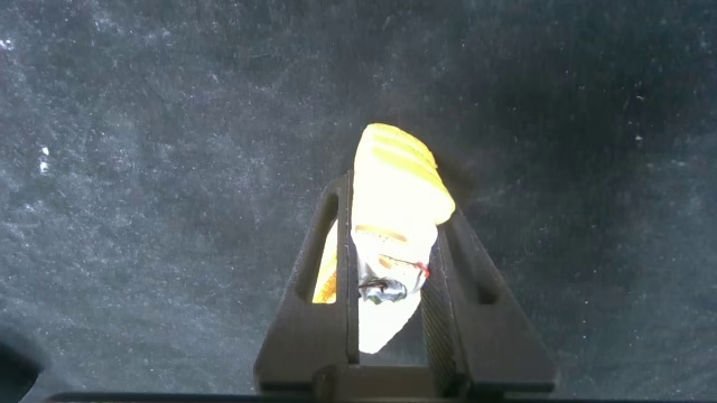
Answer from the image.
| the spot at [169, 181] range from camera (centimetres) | 12.2 |
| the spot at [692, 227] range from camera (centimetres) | 11.8 |
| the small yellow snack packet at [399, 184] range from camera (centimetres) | 9.1 |
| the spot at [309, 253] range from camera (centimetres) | 9.2 |
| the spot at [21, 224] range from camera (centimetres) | 13.6 |
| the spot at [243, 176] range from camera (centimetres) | 11.9 |
